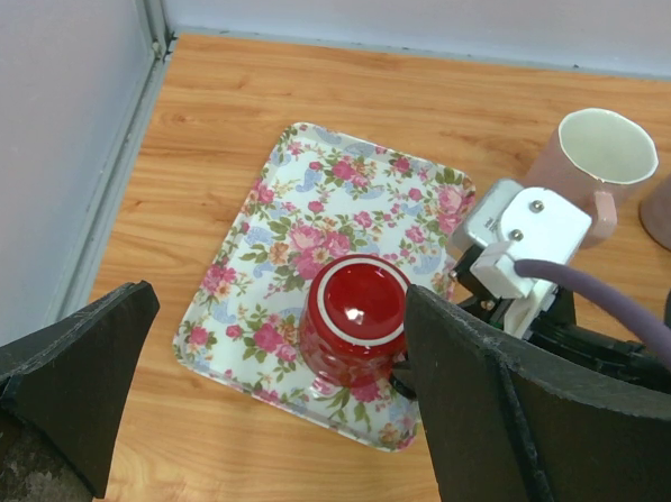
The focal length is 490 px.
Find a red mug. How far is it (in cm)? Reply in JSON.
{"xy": [353, 344], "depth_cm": 34.3}
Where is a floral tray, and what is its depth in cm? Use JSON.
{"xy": [346, 195], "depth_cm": 50.7}
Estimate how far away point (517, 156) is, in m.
0.545
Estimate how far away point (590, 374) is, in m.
0.085
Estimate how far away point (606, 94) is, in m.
0.600
